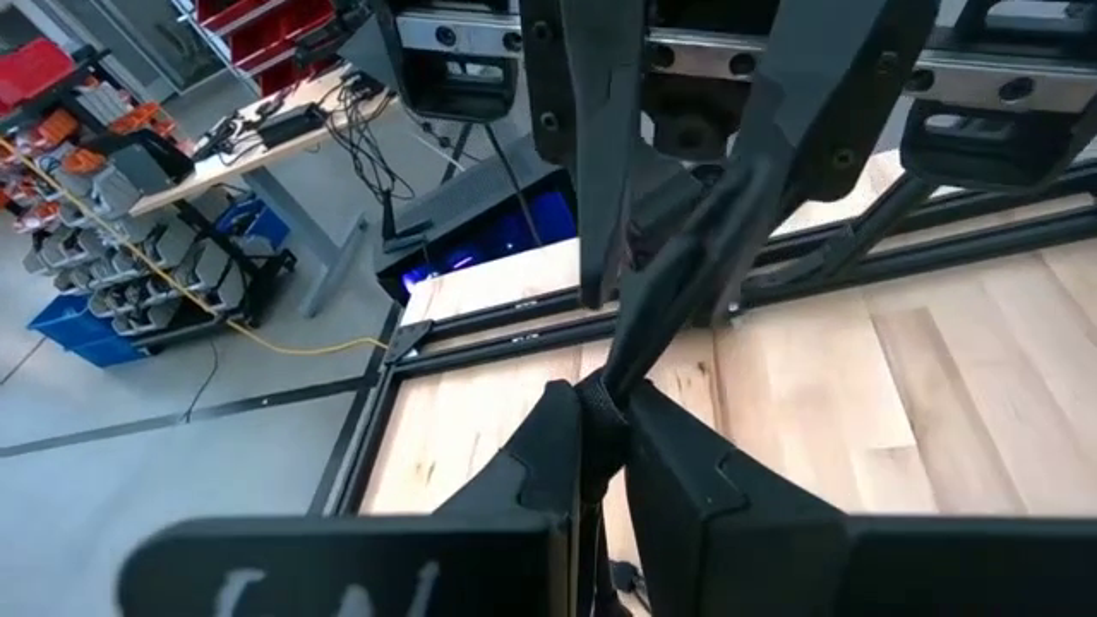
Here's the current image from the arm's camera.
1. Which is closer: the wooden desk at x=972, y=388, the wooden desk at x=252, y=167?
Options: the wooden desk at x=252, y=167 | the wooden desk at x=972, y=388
the wooden desk at x=972, y=388
